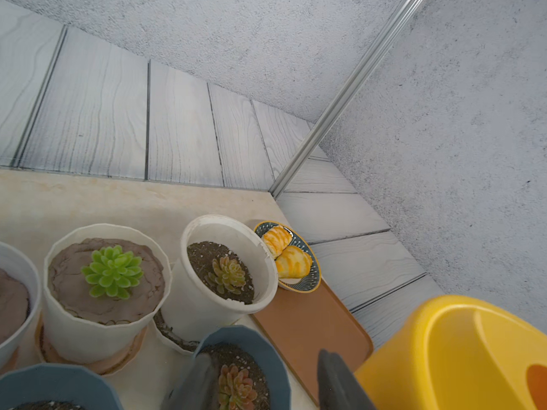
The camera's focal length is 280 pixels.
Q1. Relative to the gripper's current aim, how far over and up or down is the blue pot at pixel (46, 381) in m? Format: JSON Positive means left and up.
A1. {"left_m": 0.19, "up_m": -0.16}

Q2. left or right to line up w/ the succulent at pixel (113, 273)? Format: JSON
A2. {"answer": "left"}

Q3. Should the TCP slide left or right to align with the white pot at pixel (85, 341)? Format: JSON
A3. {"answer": "left"}

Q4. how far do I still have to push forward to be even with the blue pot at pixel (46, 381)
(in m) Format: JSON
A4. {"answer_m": 0.09}

